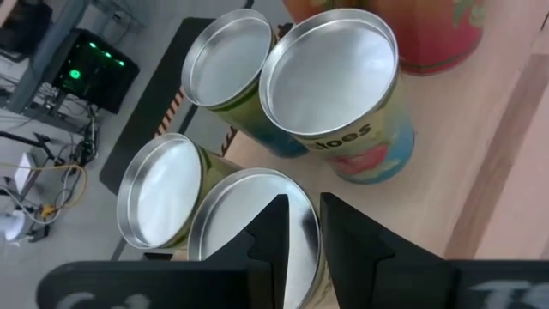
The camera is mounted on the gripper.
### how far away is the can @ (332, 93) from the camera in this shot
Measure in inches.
4.9 inches

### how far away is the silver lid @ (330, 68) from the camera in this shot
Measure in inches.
5.1 inches

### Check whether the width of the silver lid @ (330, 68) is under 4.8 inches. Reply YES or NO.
YES

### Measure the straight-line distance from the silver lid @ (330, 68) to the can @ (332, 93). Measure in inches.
0.6 inches

